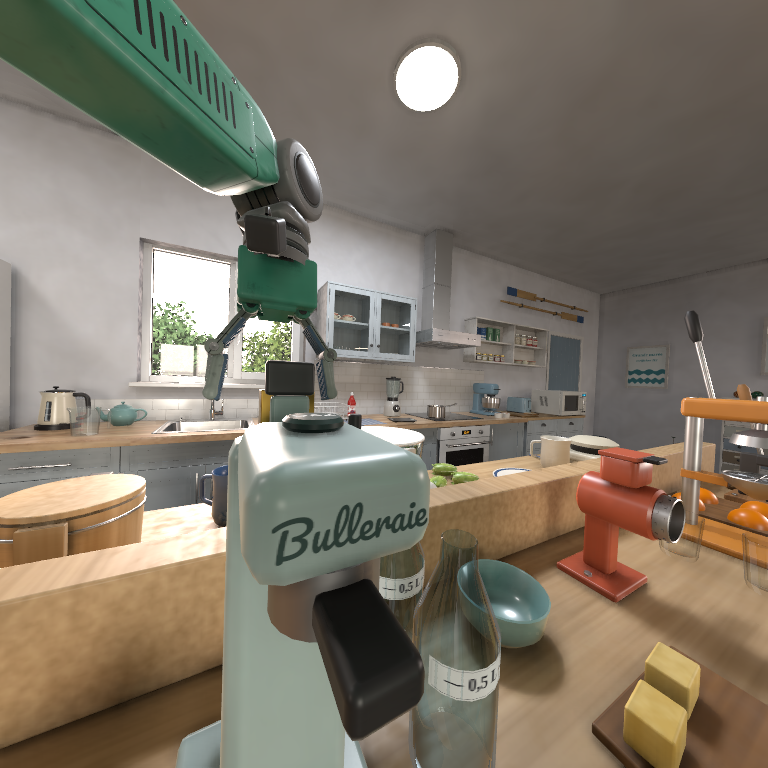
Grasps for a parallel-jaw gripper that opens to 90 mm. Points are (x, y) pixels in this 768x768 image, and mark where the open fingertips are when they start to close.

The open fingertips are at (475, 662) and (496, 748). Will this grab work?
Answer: Yes

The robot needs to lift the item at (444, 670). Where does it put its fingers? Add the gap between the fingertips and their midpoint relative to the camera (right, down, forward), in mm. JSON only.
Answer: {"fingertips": [[420, 700], [512, 696]], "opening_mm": 78, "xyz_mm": [70, 263, 237]}

